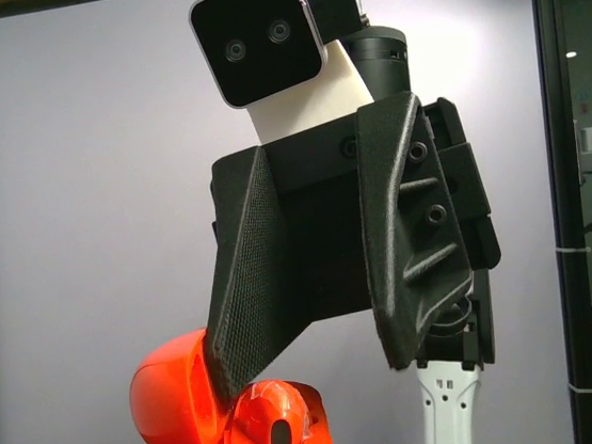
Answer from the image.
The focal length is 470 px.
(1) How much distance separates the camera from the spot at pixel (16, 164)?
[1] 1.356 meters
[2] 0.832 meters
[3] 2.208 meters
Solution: 2
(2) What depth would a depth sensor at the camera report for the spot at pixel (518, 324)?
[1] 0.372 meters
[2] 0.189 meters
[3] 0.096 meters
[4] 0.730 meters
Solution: 4
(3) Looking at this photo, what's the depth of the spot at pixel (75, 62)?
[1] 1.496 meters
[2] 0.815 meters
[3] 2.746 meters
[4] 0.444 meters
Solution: 2
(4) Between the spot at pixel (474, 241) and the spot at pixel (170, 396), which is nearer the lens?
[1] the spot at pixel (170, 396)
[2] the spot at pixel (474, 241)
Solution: 1
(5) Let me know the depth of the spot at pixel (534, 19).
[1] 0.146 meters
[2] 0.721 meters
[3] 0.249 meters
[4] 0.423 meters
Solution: 2
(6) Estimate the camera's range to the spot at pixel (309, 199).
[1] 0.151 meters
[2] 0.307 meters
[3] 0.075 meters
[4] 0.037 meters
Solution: 1
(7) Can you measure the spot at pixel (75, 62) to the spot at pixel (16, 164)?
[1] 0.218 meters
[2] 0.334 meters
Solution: 1
